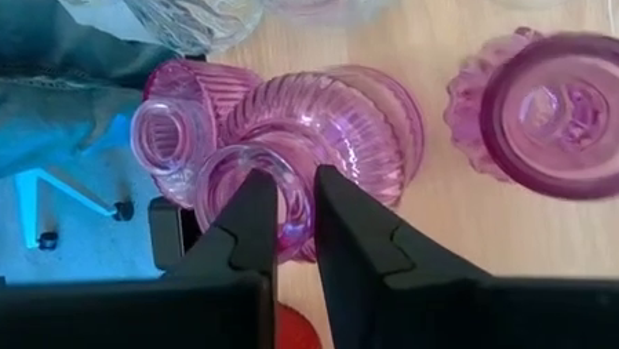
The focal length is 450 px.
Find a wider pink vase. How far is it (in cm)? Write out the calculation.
Position in the image: (574, 116)
Edge pixels: (558, 195), (571, 33)
Size in pixels = sqrt((571 - 558)**2 + (195 - 33)**2) = 163 px
Actual size ~ 3.7 cm
Distance = focal length * actual size / size in pixels = 450 * 3.7 / 163 = 10.2 cm
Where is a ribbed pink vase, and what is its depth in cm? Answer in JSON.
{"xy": [321, 130], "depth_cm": 12.2}
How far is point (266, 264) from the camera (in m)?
0.064
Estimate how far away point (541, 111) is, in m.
0.106
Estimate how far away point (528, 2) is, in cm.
19.5
